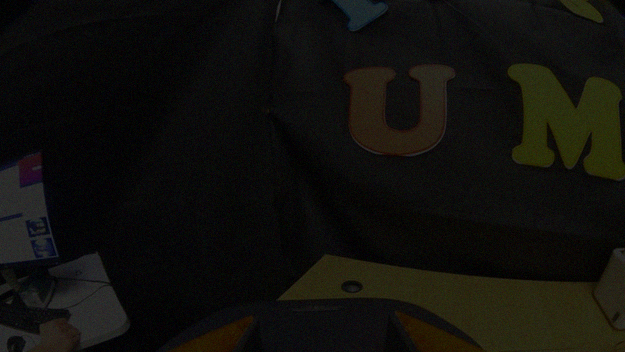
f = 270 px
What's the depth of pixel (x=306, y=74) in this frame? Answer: 29.1 inches
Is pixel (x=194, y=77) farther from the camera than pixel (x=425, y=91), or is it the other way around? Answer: pixel (x=194, y=77)
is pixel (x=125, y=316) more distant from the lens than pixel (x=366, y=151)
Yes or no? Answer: no
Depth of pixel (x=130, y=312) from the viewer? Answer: 24.7 inches
